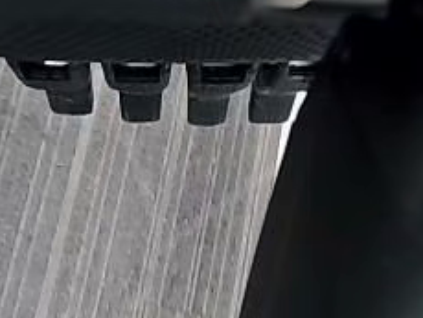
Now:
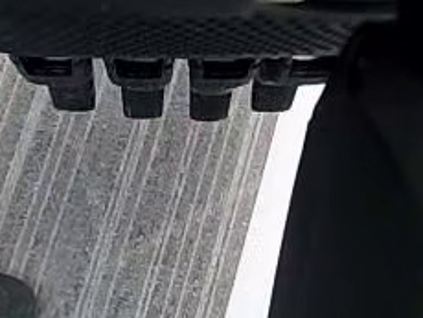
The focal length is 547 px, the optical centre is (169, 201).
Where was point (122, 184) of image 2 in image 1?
[167, 176]
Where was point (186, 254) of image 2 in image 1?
[222, 234]
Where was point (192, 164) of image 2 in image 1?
[221, 156]
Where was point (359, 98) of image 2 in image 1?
on the gripper
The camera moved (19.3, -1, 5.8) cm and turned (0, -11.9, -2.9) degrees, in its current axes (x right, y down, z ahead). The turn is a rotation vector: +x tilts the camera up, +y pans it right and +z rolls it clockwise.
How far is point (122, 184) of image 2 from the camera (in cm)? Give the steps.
Same point in image 1: (167, 176)
Lens distortion: small
Corrected for the turn = (167, 176) rotated by (0, 11.9, 2.9) degrees = (283, 178)
Parallax in x = 283 - 122 = 161 px
Pixels from centre = 283 - 169 = 114 px
Depth = (focal length * move right - pixels from centre * move ahead) / parallax = (547 * 19.3 - 114 * 5.8) / 161 = (10557.1 - 661.2) / 161 = 9895.9 / 161 = 61.5 cm
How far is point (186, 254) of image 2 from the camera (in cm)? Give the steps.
Same point in image 1: (222, 234)
Lens distortion: small
Corrected for the turn = (222, 234) rotated by (0, 11.9, 2.9) degrees = (339, 241)
Parallax in x = 339 - 186 = 153 px
Pixels from centre = 339 - 169 = 170 px
Depth = (focal length * move right - pixels from centre * move ahead) / parallax = (547 * 19.3 - 170 * 5.8) / 153 = (10557.1 - 986) / 153 = 9571.1 / 153 = 62.6 cm
